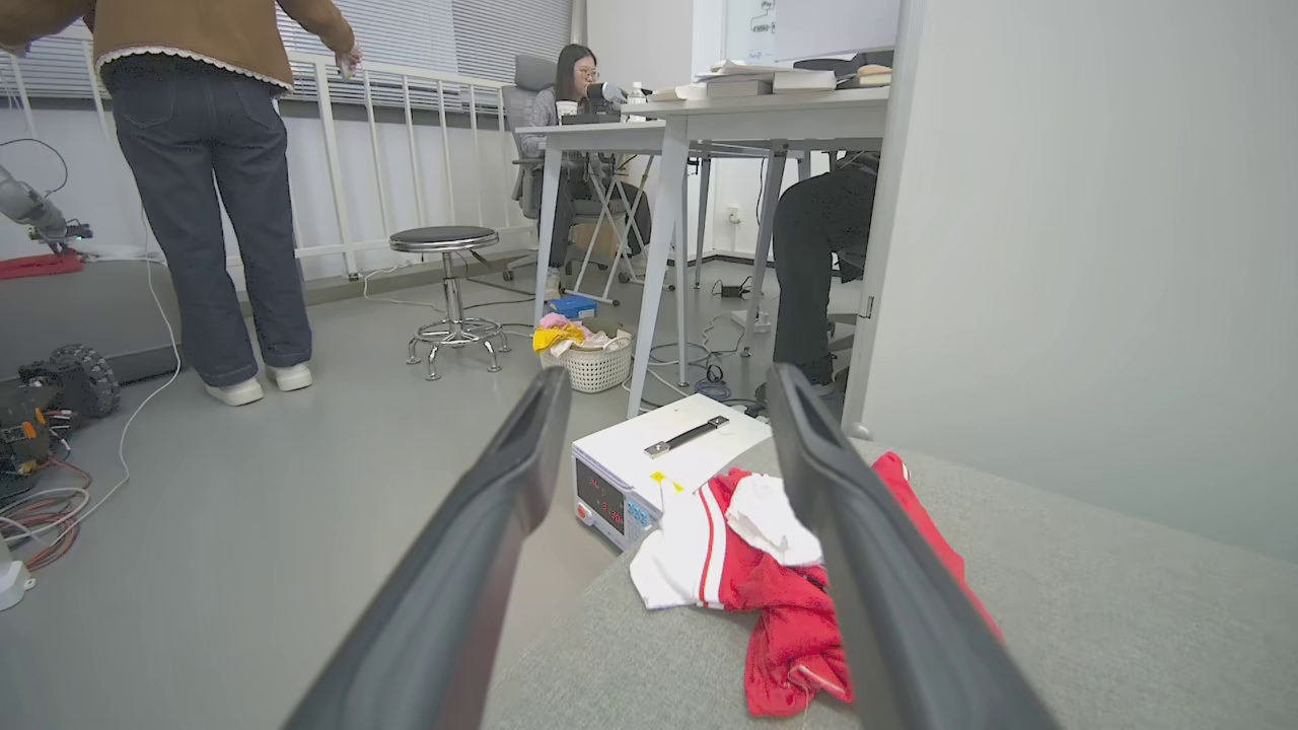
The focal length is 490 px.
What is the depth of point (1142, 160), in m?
0.495
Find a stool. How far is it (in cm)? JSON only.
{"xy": [461, 331], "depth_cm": 170.0}
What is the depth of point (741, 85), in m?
0.840
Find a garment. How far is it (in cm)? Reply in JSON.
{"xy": [200, 128], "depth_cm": 110.6}
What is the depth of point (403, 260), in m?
2.767
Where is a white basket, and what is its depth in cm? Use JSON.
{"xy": [596, 368], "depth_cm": 144.5}
